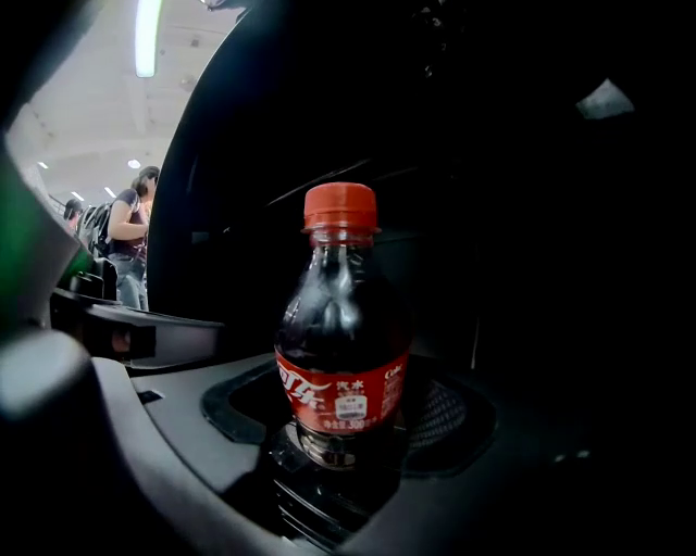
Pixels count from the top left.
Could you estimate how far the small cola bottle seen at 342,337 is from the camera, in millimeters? ~52 mm
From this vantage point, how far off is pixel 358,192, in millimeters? ~61 mm
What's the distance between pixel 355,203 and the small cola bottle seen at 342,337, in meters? ~0.049 m
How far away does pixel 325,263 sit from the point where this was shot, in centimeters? ~6.5 cm
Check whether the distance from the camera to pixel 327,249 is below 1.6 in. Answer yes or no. no
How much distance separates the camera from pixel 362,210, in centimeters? ~6.1 cm
